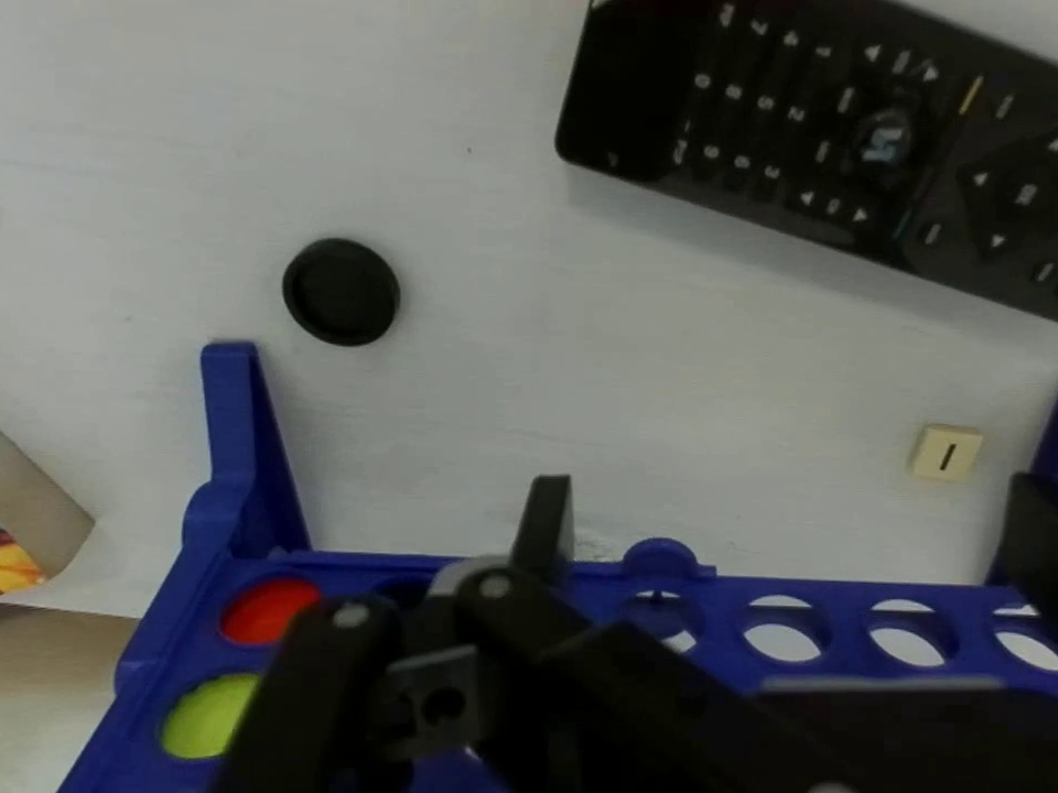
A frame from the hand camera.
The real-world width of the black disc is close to 3.2 cm.
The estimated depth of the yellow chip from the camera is 19.2 cm.
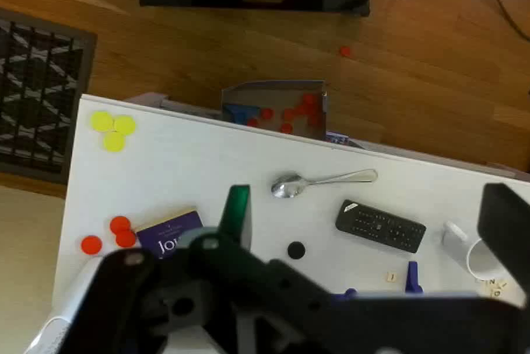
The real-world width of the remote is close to 5.4 cm.
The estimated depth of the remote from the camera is 75.4 cm.
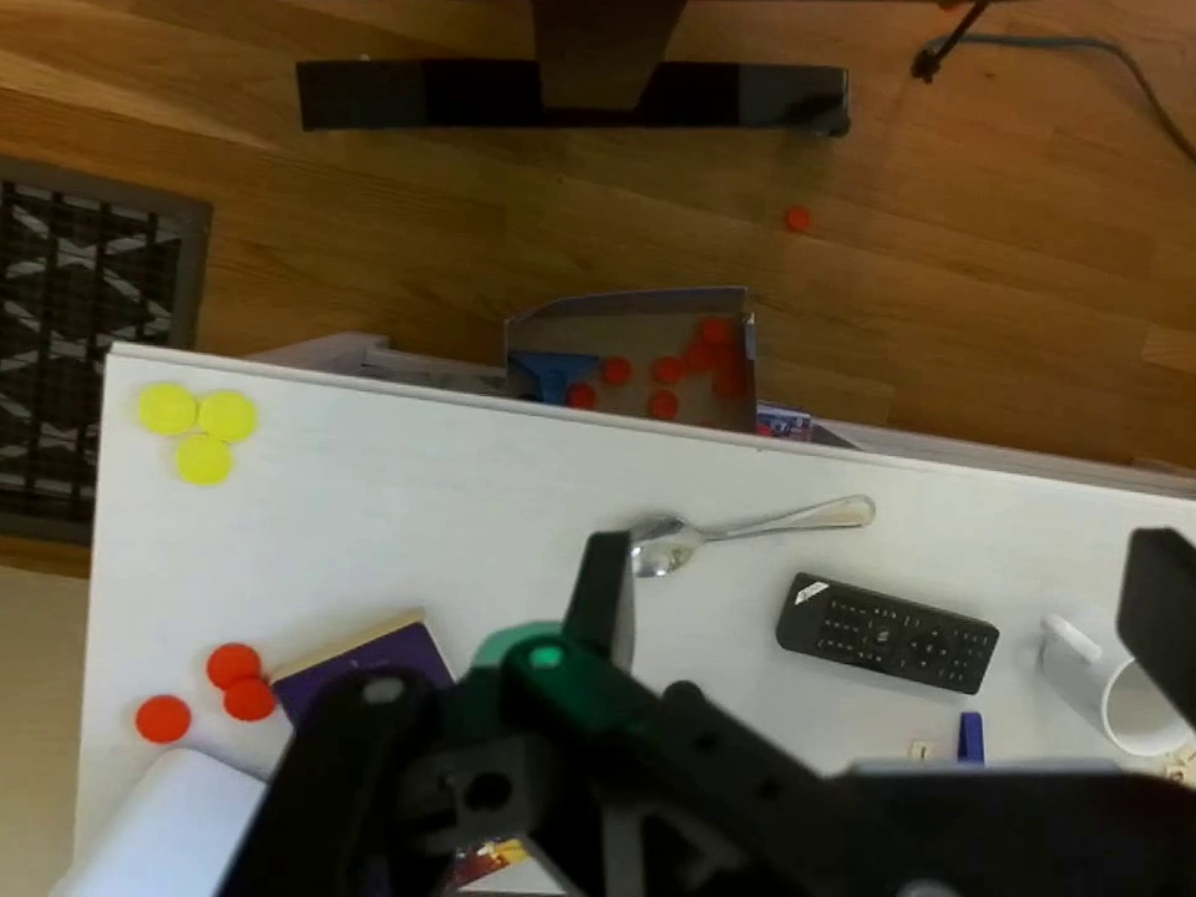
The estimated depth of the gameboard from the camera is 69.9 cm.
